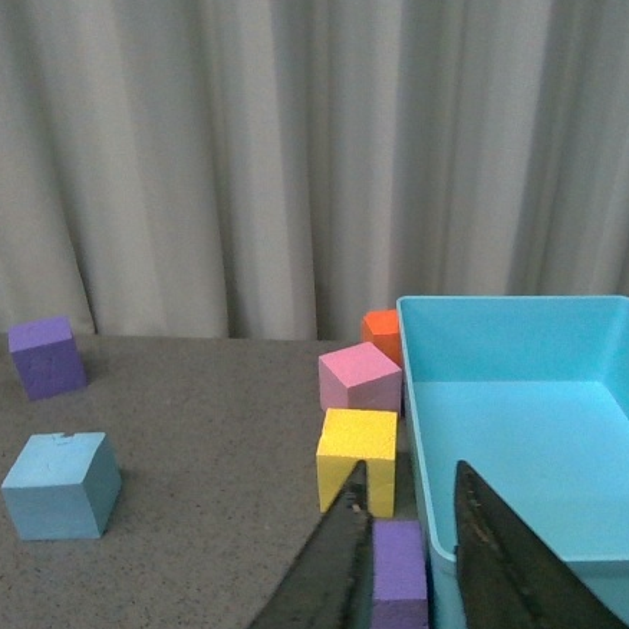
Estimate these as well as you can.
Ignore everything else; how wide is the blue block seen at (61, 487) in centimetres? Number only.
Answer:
8.8
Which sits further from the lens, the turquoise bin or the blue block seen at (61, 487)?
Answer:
turquoise bin
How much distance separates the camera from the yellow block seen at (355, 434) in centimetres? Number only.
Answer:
45.1
